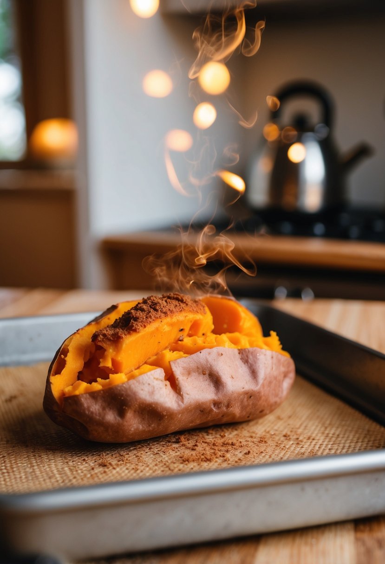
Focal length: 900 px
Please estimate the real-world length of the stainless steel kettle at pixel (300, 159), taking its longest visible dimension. approximately 23 cm
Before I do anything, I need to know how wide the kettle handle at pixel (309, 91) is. approximately 10 cm
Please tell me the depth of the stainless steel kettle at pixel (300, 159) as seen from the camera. approximately 158 cm
